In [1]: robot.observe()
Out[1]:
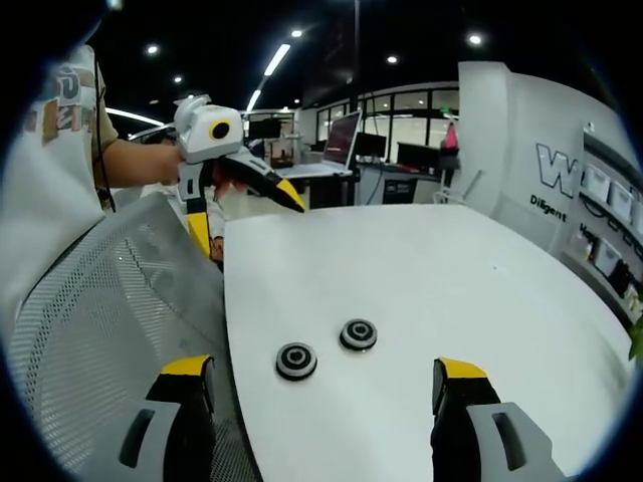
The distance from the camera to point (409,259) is 42.4 centimetres.
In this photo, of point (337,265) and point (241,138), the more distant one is point (337,265).
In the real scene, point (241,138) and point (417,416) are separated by 36.8 centimetres, point to point.
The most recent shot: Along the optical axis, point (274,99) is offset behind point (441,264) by 288.9 centimetres.
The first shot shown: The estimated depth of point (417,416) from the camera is 15.4 centimetres.
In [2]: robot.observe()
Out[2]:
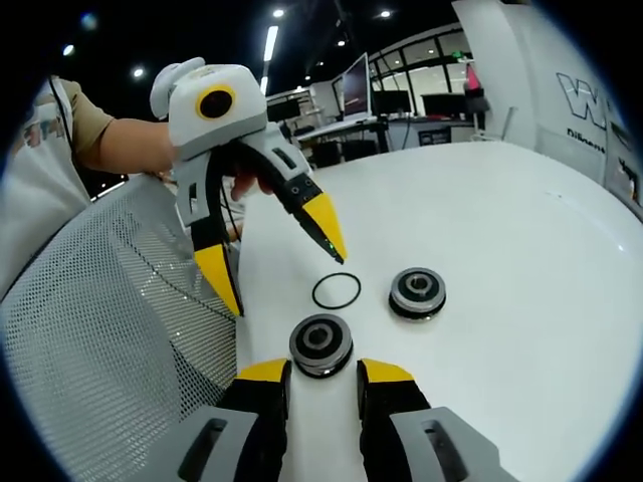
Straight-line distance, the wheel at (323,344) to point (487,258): 17.4 centimetres.
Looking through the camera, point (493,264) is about 15.6 centimetres away.
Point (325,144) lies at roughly 252.5 centimetres from the camera.
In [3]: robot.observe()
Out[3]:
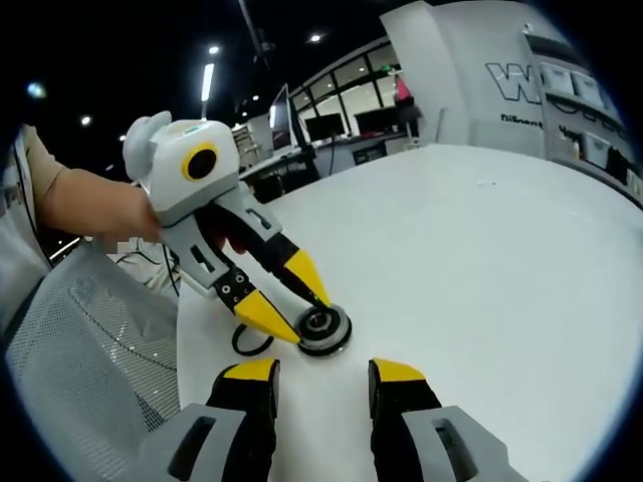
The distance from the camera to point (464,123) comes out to 129.6 centimetres.
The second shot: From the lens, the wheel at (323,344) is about 12.3 centimetres away.
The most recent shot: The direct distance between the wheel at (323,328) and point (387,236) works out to 16.0 centimetres.
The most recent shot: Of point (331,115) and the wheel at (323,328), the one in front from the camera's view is the wheel at (323,328).
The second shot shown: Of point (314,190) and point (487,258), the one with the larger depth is point (487,258).
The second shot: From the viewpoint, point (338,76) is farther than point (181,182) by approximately 295.8 centimetres.
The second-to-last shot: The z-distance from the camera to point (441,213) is 24.4 centimetres.
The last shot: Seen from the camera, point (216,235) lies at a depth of 17.6 centimetres.
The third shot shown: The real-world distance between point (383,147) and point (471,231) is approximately 193.0 centimetres.
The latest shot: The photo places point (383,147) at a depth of 181.2 centimetres.
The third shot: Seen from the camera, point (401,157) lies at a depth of 67.8 centimetres.
